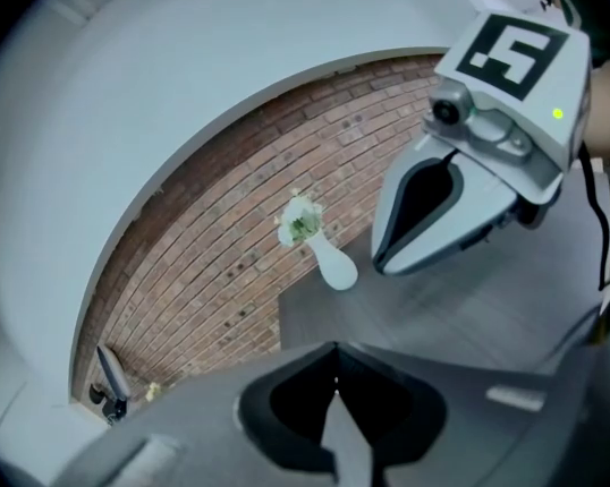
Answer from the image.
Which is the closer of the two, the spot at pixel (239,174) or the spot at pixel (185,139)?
the spot at pixel (185,139)

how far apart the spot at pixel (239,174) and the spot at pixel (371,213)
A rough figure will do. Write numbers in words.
fifty-nine centimetres

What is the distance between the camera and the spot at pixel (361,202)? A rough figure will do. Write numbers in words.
seventy-four centimetres

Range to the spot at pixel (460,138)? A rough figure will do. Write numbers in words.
eight centimetres

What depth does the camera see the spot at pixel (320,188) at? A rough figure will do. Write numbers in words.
seventy centimetres

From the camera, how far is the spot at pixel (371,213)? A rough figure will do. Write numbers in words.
seventy-six centimetres

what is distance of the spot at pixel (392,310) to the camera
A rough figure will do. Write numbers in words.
thirty-four centimetres

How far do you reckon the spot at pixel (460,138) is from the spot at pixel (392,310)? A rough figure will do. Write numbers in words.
thirty-six centimetres

